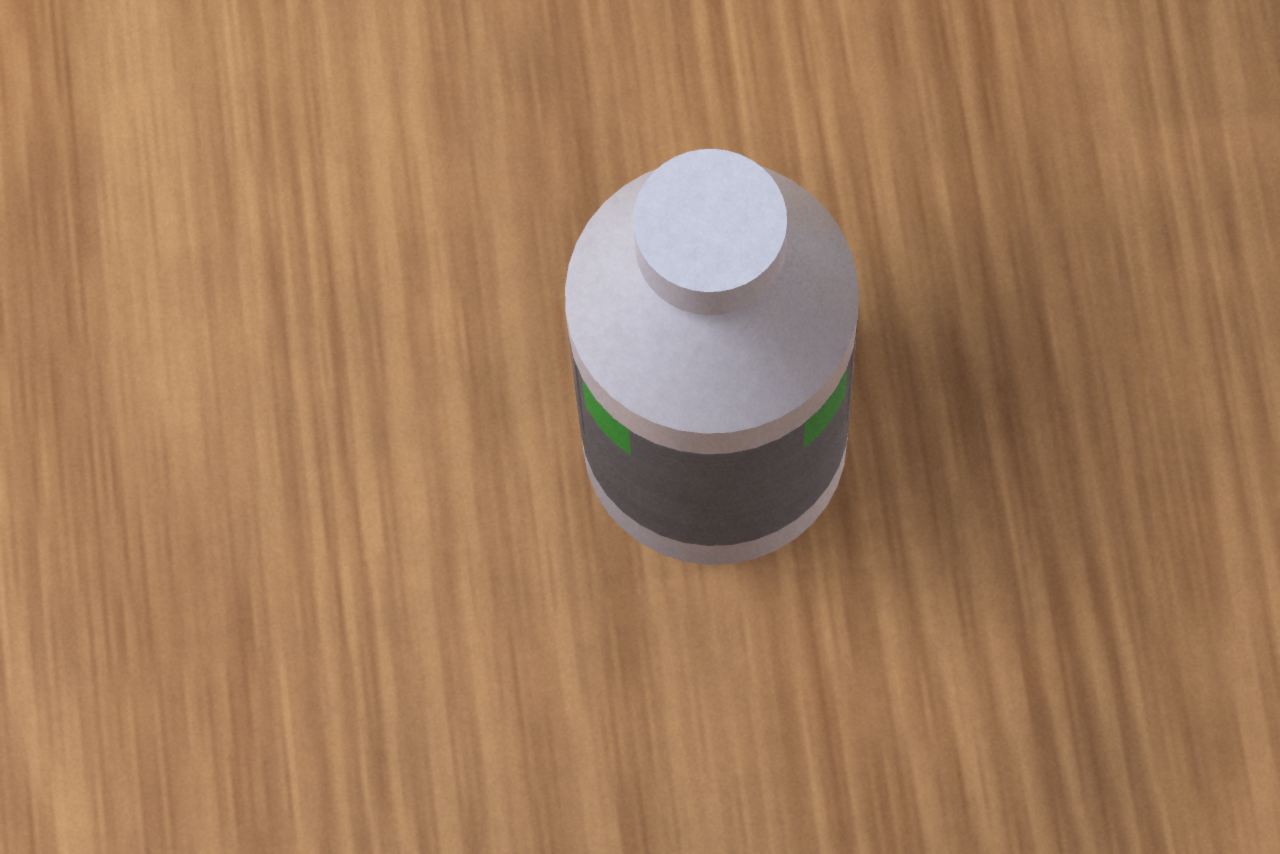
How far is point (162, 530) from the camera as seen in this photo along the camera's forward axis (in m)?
0.860

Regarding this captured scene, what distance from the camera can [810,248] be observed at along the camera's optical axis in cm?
76.2

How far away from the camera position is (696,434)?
0.767 m

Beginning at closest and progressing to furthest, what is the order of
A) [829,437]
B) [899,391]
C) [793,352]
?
[793,352] → [829,437] → [899,391]

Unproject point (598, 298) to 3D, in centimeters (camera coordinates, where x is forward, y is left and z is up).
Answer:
(76.4, 0.8, 2.6)

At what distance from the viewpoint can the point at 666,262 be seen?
73.4 cm

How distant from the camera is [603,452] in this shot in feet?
2.670

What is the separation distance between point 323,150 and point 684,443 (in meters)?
0.158

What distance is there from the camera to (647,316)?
0.753m

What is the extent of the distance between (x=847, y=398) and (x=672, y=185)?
0.090 m

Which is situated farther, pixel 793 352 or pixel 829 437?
pixel 829 437

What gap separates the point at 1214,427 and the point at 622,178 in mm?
149

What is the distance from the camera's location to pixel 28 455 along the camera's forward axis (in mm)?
867

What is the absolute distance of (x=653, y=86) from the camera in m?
0.892

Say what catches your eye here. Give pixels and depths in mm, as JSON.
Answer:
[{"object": "bottle", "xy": [713, 356], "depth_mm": 753}]

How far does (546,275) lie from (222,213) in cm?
7.8

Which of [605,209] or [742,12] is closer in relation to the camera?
[605,209]

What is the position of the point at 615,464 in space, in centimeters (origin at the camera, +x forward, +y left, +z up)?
(81.2, 0.5, -0.8)
